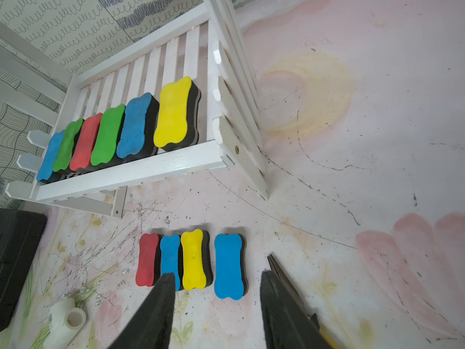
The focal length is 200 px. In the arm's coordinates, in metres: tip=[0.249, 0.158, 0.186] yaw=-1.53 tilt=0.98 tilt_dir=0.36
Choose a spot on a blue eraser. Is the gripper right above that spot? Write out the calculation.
Blue eraser: pixel (230, 284)
Where the gripper would land: (277, 276)
Gap right in the image ~ -0.053 m
Gap up in the image ~ -0.008 m
Image right, in the arm's axes = (cos(yaw), sin(yaw)) = (cos(-1.53), sin(-1.53)) = (0.041, -0.999)
Image up, in the arm's axes = (-sin(yaw), cos(yaw)) = (0.999, 0.041)
Move = gap right * image right + gap up * image up = -0.053 * (0.041, -0.999) + (-0.008) * (0.999, 0.041) = (-0.010, 0.053) m
Goal = tip + move = (0.249, 0.158) + (-0.010, 0.053) = (0.239, 0.211) m
Length of the move = sqrt((-0.010)**2 + 0.053**2) = 0.054 m
Lined up (within 0.02 m)? 0.054 >= 0.02, so no
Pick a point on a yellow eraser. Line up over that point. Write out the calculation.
Yellow eraser: pixel (198, 273)
Where the gripper would land: (277, 276)
Gap right in the image ~ -0.098 m
Gap up in the image ~ 0.003 m
Image right, in the arm's axes = (cos(yaw), sin(yaw)) = (cos(-1.53), sin(-1.53)) = (0.041, -0.999)
Image up, in the arm's axes = (-sin(yaw), cos(yaw)) = (0.999, 0.041)
Move = gap right * image right + gap up * image up = -0.098 * (0.041, -0.999) + 0.003 * (0.999, 0.041) = (-0.001, 0.098) m
Goal = tip + move = (0.249, 0.158) + (-0.001, 0.098) = (0.248, 0.256) m
Length of the move = sqrt((-0.001)**2 + 0.098**2) = 0.098 m
Lined up before the move (within 0.02 m)? 0.098 >= 0.02, so no
